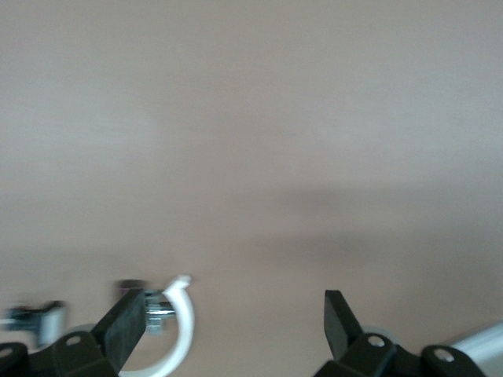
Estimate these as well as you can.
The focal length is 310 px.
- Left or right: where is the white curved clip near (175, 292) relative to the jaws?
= left
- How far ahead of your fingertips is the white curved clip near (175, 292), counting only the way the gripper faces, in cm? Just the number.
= 23.7
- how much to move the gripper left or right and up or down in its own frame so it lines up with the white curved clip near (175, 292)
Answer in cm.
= left 9.6, down 9.5
